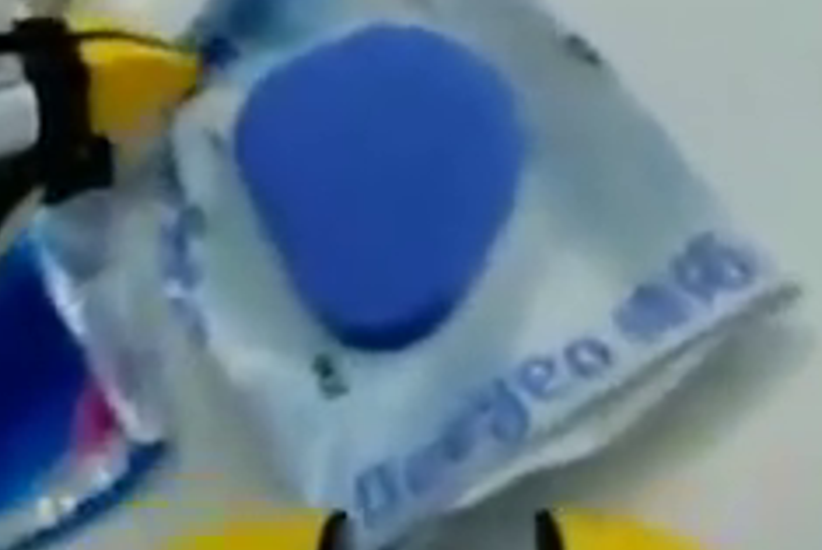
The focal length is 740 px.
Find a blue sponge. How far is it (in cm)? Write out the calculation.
Location: (379, 145)
Endpoints: (271, 241), (515, 119)
Apparent size = sqrt((515 - 271)^2 + (241 - 119)^2) = 273 px
Physical size: about 7.0 cm
Depth = focal length * physical size / apparent size = 740 * 7.0 / 273 = 19.0 cm
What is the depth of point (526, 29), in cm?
19.3
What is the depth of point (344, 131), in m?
0.202
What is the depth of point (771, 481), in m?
0.120
